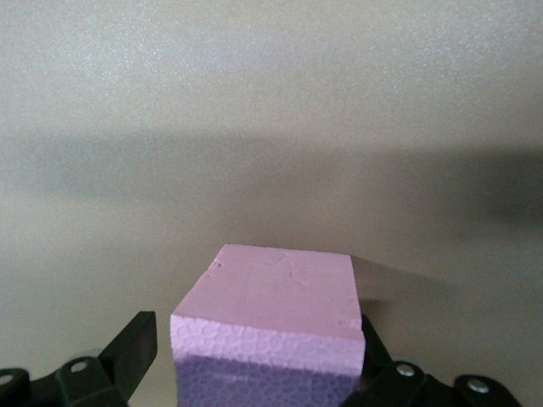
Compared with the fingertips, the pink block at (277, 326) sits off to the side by 0.011 m right.
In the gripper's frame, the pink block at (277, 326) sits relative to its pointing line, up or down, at 0.032 m up.
